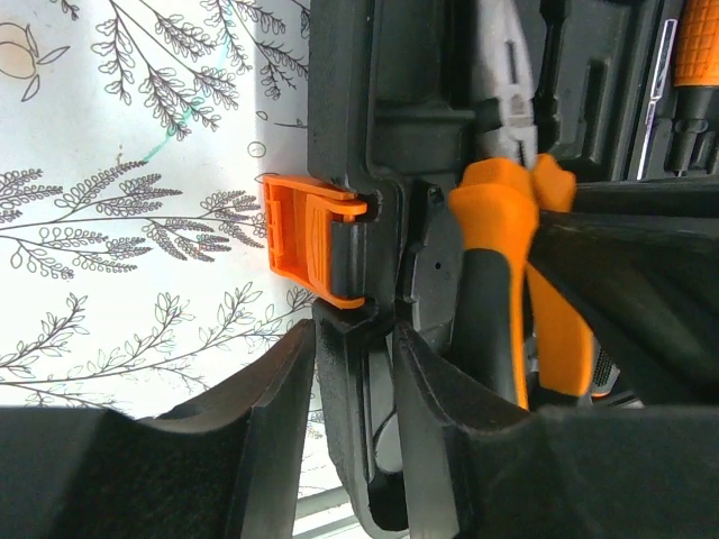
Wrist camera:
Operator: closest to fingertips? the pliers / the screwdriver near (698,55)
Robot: Among the pliers and the screwdriver near (698,55), the end effector's fingertips are closer to the pliers.
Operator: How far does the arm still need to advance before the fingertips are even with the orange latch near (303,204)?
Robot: The forward distance from the fingertips along the tool axis to the orange latch is 2.9 centimeters.
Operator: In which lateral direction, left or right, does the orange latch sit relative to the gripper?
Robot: To bring the tool in line with the orange latch, nudge it left.
